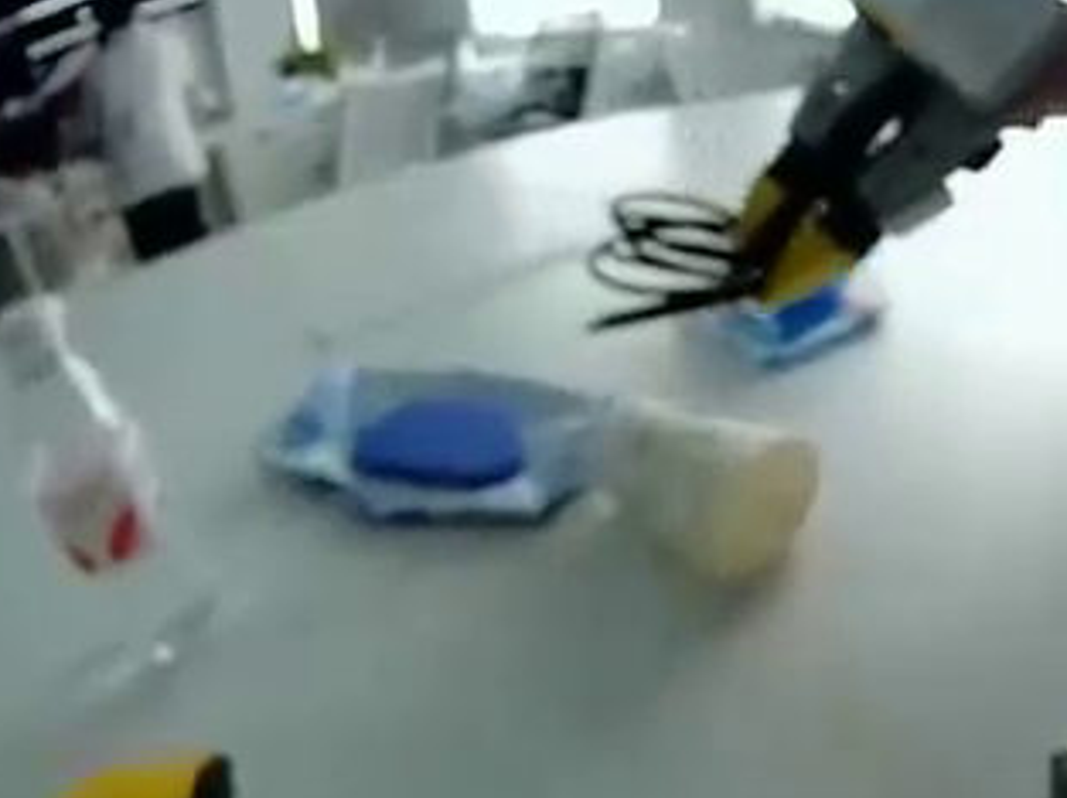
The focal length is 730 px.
In reality, the cup seen at 714,485 is 6.5 cm wide.
